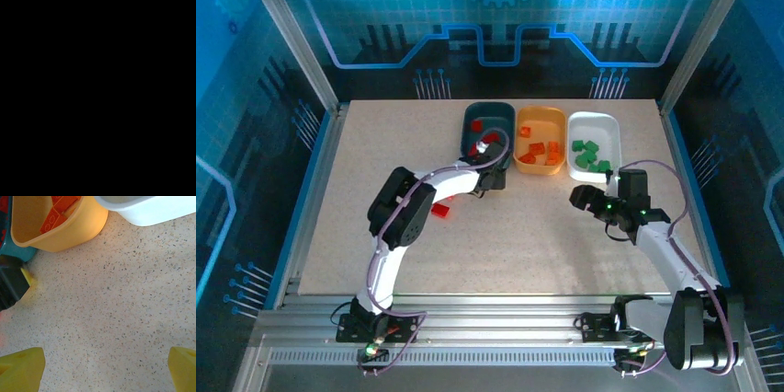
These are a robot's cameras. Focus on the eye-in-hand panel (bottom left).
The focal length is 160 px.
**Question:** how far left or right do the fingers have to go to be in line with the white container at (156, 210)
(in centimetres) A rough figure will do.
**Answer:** Right: 5 centimetres

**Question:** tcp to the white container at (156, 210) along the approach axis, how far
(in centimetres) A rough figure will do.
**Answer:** ~10 centimetres

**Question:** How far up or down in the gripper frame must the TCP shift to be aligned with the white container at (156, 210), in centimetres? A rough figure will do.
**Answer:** Up: 8 centimetres

